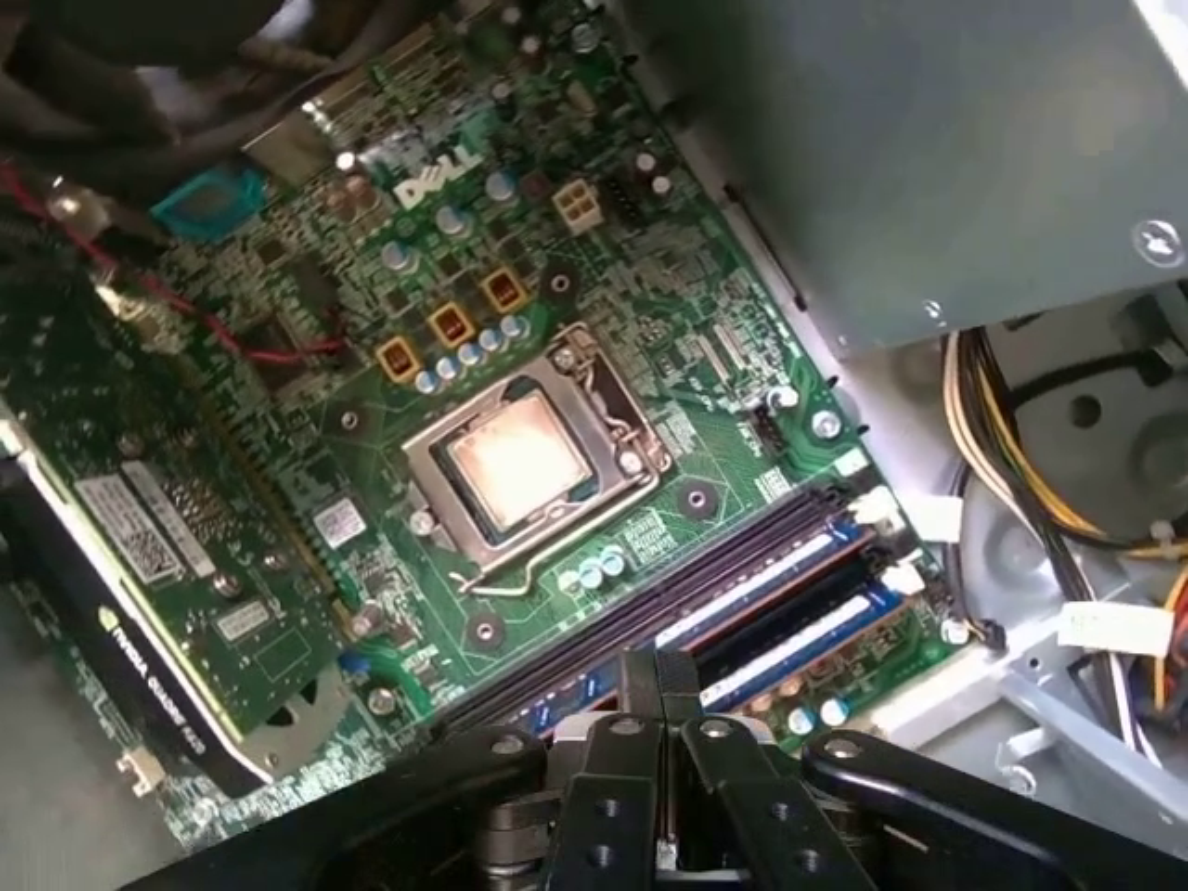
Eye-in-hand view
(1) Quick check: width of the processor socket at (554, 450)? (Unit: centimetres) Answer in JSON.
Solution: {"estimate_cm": 6.7}
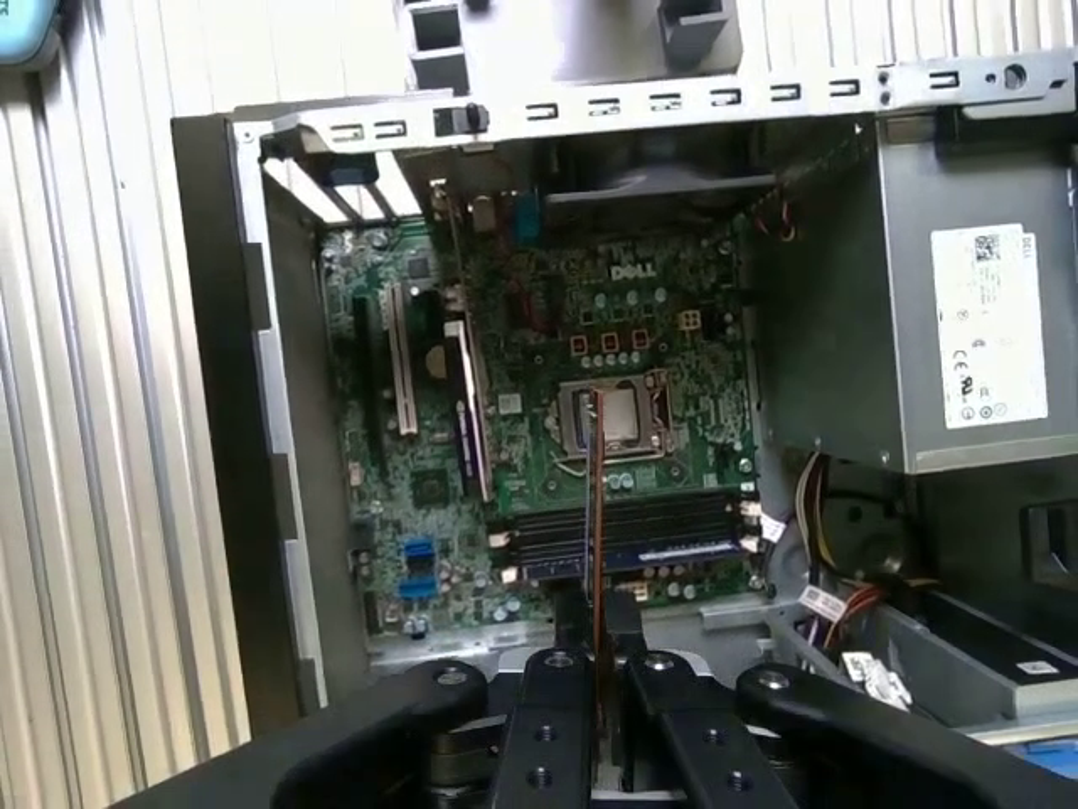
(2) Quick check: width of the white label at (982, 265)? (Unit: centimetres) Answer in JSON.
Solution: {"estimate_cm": 4.2}
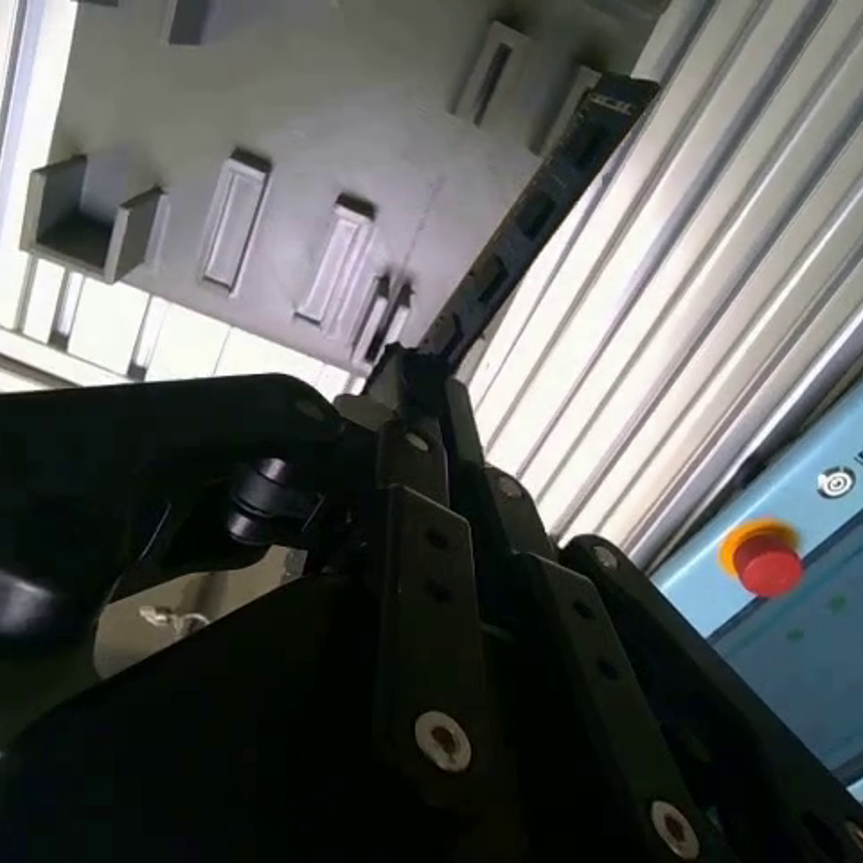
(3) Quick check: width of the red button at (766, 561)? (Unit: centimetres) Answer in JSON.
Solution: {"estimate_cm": 2.7}
